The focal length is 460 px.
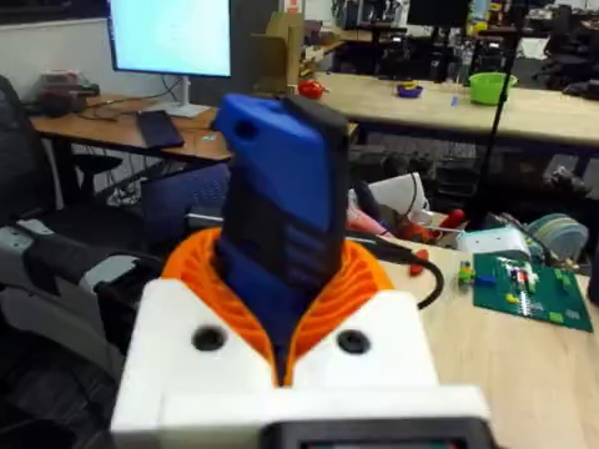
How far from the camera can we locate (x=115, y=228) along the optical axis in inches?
68.87

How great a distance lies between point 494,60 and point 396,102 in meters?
0.86

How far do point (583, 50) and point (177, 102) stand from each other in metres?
5.72

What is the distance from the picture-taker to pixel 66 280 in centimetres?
41.4

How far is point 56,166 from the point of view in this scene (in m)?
2.11

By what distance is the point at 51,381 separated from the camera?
5.451 feet

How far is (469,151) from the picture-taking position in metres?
3.27

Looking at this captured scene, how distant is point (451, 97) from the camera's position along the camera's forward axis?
247.2cm

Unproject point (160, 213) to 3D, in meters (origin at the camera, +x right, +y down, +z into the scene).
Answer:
(-0.341, -0.026, 1.096)

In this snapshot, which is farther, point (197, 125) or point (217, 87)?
point (217, 87)

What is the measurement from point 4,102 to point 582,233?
1926 millimetres

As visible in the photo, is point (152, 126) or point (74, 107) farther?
point (74, 107)

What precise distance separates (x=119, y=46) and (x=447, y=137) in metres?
1.50

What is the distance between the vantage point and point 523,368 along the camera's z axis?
61.1 centimetres

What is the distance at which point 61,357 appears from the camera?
176.8 centimetres

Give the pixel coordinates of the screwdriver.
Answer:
(280,187)

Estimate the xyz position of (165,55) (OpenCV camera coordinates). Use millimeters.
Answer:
(-569, -718, 1888)

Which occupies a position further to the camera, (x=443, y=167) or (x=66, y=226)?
(x=443, y=167)
